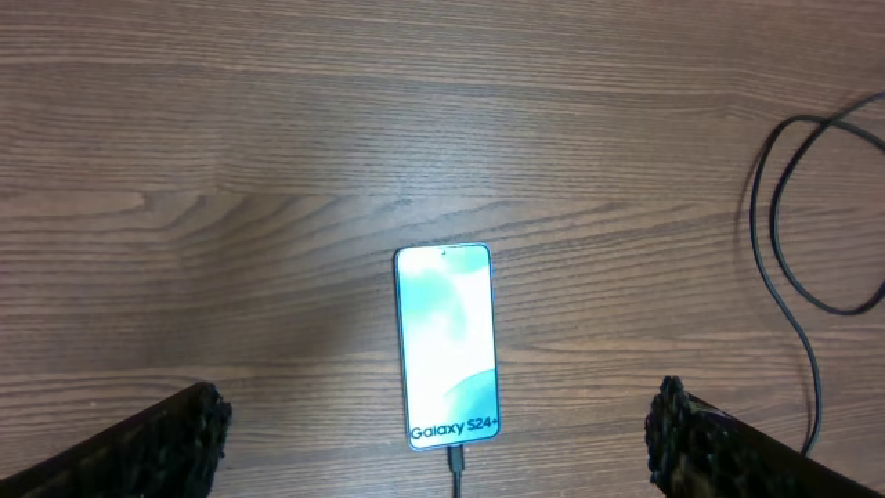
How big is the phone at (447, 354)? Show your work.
Actual size ~ 15.6 cm
Endpoints: (441, 246), (453, 444)
Size in the image = sqrt((453 - 441)**2 + (444 - 246)**2) = 198 px
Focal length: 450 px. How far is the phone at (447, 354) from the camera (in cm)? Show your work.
Depth = focal length * actual size / size in the image = 450 * 15.6 / 198 = 35.5 cm
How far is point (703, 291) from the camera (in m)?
0.410
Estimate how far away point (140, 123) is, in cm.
30.7
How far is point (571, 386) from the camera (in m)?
0.385
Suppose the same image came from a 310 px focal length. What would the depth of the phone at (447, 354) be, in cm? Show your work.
Depth = focal length * actual size / size in the image = 310 * 15.6 / 198 = 24.4 cm
